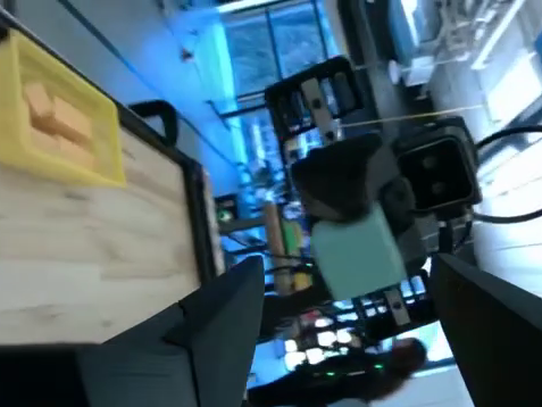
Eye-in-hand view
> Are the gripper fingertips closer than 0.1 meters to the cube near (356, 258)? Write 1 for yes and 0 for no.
1
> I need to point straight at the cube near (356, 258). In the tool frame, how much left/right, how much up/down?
0.008 meters to the right / 0.021 meters down
